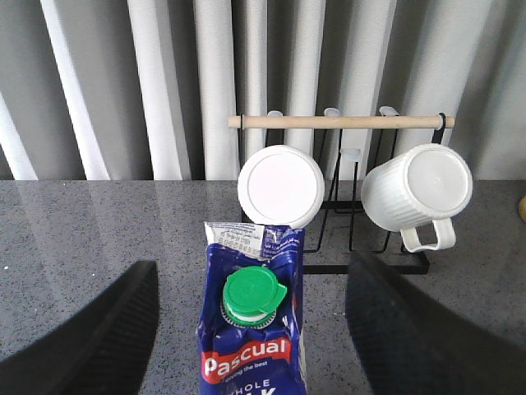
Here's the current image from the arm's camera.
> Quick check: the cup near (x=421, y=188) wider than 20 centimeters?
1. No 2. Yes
1
